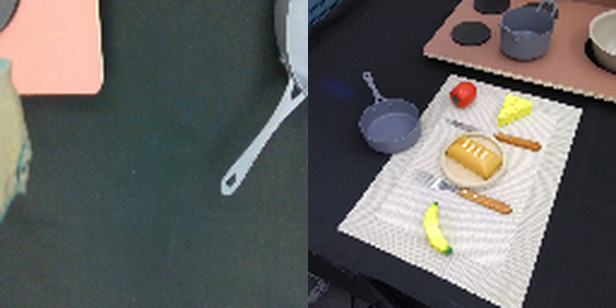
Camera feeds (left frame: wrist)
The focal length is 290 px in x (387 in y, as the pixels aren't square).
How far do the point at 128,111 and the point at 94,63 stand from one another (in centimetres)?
5.2

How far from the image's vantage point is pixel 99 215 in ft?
1.07

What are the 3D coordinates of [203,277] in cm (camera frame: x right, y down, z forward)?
(5.9, 10.8, 35.0)

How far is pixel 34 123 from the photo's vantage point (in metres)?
0.30

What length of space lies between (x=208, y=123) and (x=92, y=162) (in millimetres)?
126

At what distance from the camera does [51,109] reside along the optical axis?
29.4 centimetres

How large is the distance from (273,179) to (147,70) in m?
0.16

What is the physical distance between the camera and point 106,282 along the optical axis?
1.137ft

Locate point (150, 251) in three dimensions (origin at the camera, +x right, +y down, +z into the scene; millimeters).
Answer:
(-4, 82, 339)

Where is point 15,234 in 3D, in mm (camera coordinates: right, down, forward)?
(-153, 64, 327)

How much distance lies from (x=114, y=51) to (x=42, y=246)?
18.2cm

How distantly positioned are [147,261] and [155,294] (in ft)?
0.12

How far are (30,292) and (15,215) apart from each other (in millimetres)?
75

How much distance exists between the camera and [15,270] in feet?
1.11

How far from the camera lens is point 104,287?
0.35 metres

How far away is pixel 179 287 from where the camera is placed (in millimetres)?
352

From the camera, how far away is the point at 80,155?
1.018 feet

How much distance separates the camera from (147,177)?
0.32m
